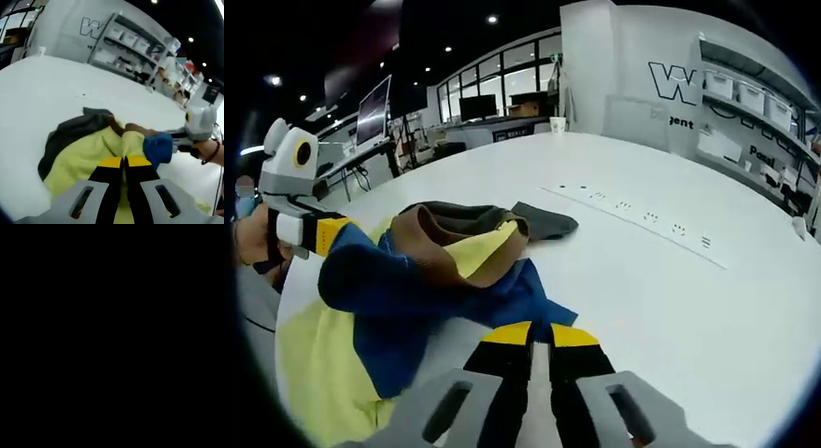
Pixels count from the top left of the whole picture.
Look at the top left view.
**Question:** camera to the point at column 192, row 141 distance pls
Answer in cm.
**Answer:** 15.8 cm or so.

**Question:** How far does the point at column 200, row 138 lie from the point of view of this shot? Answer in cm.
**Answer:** About 14.3 cm.

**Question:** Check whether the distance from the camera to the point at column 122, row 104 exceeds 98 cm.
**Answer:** No.

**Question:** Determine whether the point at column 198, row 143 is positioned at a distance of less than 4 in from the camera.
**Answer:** No.

